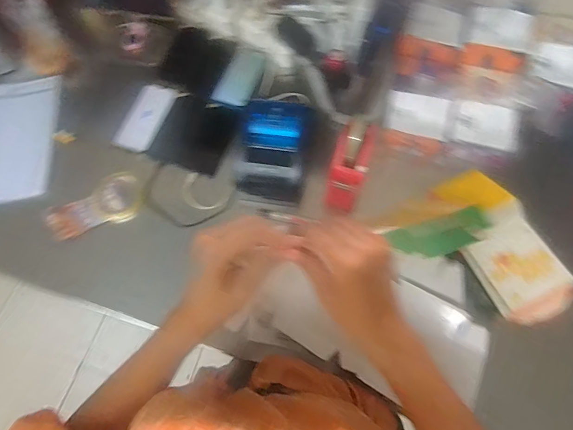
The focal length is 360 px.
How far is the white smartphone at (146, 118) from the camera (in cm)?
78.4
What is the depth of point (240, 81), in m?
0.793
